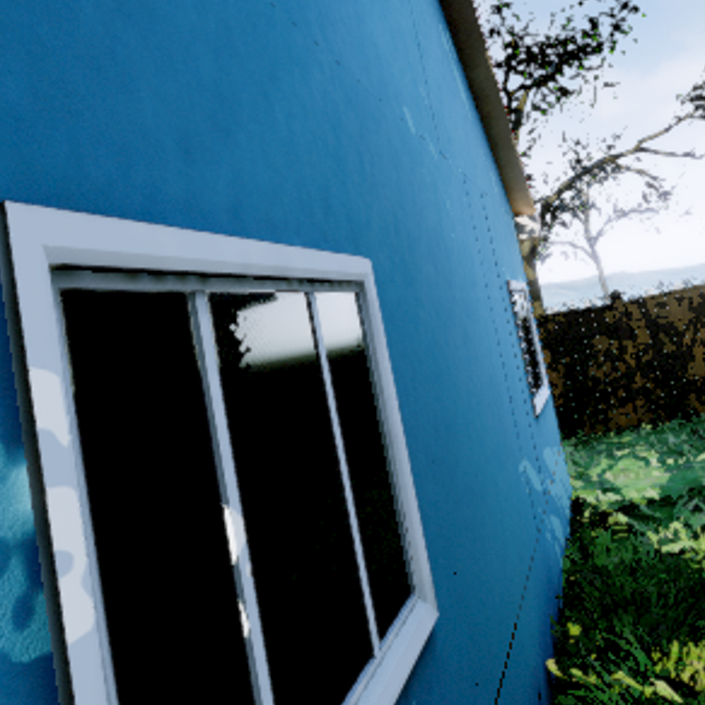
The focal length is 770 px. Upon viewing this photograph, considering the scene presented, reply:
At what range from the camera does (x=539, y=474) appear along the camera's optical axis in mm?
7314

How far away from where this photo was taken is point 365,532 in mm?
2659

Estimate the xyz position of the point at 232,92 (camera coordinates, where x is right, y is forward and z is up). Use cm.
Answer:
(-34, 215, 75)

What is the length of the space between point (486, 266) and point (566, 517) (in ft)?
11.8

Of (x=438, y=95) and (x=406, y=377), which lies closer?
(x=406, y=377)

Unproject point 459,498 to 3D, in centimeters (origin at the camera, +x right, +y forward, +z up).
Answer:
(54, 398, -70)

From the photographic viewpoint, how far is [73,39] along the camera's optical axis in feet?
4.80

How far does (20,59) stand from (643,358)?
14.5m

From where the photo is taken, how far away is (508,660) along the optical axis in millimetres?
4363

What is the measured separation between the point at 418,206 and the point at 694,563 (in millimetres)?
5019

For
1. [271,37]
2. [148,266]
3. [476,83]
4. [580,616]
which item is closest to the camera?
[148,266]

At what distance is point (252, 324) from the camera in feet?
6.85

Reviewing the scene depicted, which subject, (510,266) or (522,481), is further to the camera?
(510,266)

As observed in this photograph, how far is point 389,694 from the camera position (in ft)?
8.11

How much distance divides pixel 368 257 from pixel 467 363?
1871mm

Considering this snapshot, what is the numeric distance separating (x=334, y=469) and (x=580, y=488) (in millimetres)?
8947

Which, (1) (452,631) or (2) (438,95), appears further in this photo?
(2) (438,95)

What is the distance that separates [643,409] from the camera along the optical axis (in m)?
14.5

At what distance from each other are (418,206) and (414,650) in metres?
2.44

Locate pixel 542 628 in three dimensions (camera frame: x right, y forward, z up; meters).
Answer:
(1.33, 5.68, -1.88)

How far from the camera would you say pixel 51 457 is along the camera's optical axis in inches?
48.2

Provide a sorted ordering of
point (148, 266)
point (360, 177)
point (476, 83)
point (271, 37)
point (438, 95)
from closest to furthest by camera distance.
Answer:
point (148, 266)
point (271, 37)
point (360, 177)
point (438, 95)
point (476, 83)

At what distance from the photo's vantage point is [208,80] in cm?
201
